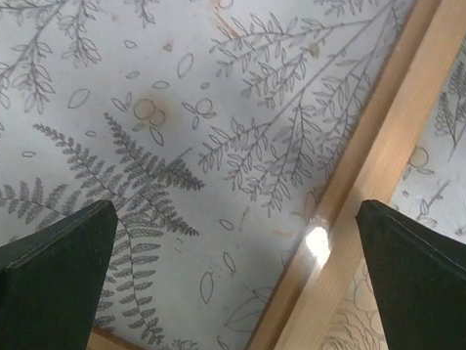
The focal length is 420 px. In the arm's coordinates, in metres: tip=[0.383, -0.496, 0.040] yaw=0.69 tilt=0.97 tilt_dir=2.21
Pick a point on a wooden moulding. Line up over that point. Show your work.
Wooden moulding: at (290, 330)
Spot straight below the gripper: (235, 203)
Offset right in the image ≈ 0.019 m
Offset up in the image ≈ -0.045 m
Image right, in the arm's axes = (cos(yaw), sin(yaw)) = (cos(0.69), sin(0.69)) = (0.771, 0.637)
Image up, in the arm's axes = (-sin(yaw), cos(yaw)) = (-0.637, 0.771)
Move = offset right · image right + offset up · image up = 0.019 · (0.771, 0.637) + (-0.045) · (-0.637, 0.771) = (0.043, -0.023) m
Goal = tip + move = (0.383, -0.496) + (0.043, -0.023) = (0.426, -0.519) m
Distance to move = √(0.043² + (-0.023)²) = 0.049 m
Lined up already (within 0.02 m)? 0.049 ≥ 0.02, so no
